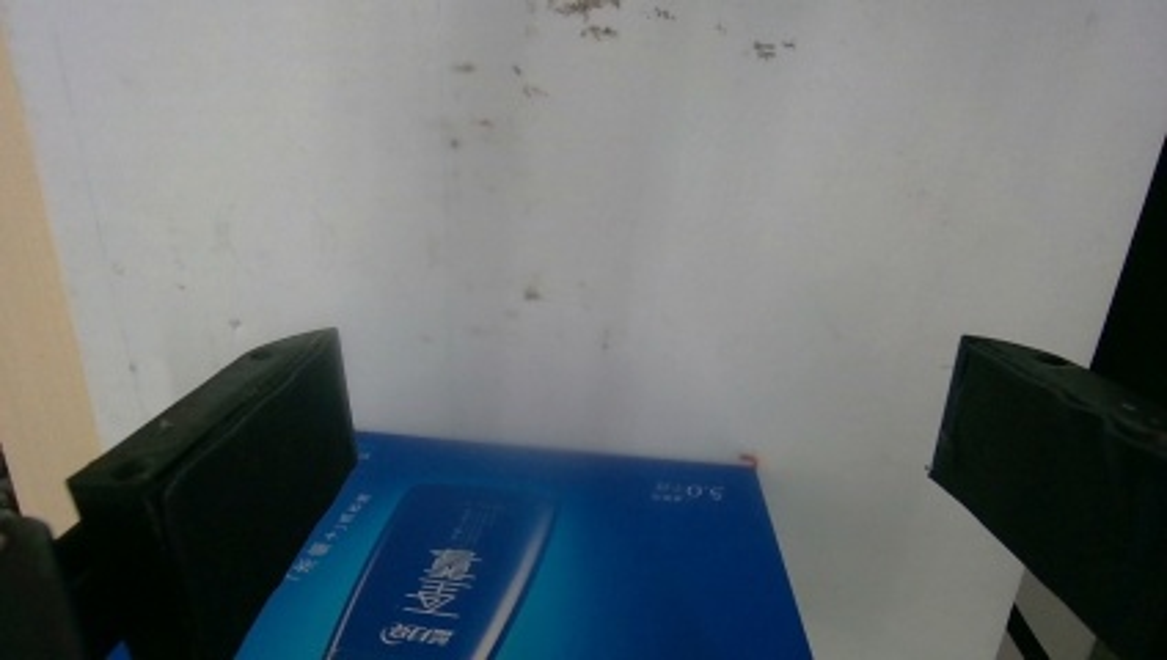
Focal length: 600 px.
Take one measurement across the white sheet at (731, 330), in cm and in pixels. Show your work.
Actual size ~ 49.6 cm
Edge pixels: (78, 330), (1096, 330)
Apparent size = 1096 - 78 = 1018 px
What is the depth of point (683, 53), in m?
0.245
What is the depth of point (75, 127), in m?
0.279
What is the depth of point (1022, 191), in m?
0.248
